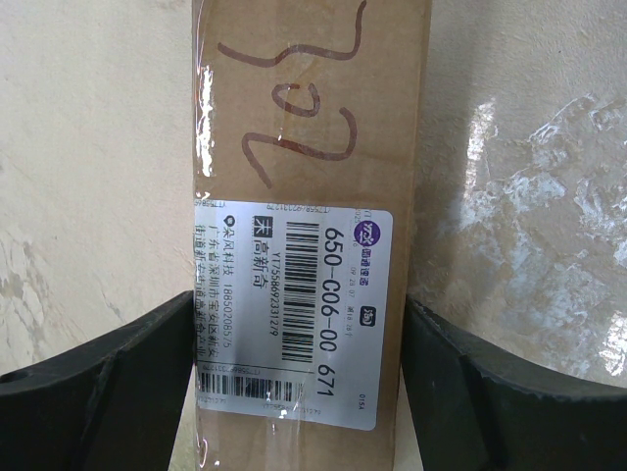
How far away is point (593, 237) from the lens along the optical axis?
0.493 ft

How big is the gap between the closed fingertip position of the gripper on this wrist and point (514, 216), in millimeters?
99

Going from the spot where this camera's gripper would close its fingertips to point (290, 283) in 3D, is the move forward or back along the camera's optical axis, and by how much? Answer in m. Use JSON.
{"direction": "back", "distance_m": 0.025}

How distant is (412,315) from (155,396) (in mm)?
79

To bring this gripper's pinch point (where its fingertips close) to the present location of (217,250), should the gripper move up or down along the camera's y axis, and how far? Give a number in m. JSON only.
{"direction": "up", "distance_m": 0.020}

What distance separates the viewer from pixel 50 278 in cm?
33.3

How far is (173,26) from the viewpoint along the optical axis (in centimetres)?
23.9

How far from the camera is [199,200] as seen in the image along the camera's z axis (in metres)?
0.126

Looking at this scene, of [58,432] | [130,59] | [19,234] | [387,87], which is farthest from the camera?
[19,234]

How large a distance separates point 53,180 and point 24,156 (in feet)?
0.156

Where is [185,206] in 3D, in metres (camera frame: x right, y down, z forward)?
(-0.088, -0.021, 0.250)

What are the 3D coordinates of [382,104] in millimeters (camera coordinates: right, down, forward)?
(19, -40, 115)

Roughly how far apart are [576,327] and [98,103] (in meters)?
0.326

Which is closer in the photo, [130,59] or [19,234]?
[130,59]

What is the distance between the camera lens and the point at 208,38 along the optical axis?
11.8 centimetres

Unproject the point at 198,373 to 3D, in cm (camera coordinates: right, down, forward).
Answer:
(-4.1, 4.6, 12.9)

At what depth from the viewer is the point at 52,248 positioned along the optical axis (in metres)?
0.327

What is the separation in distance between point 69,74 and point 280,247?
11.01 inches

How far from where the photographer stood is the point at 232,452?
0.130 metres

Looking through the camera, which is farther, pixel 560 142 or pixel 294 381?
pixel 560 142

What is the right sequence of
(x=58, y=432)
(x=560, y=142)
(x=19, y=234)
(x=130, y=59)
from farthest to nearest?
(x=19, y=234), (x=130, y=59), (x=560, y=142), (x=58, y=432)

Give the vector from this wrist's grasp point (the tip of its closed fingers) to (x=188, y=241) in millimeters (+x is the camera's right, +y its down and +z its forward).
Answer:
(-78, -22, 103)

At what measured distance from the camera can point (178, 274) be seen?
0.259 metres

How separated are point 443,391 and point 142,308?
248 millimetres

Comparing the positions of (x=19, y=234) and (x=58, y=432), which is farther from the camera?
(x=19, y=234)

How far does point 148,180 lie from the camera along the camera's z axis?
0.865 ft

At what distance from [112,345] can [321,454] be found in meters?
0.077
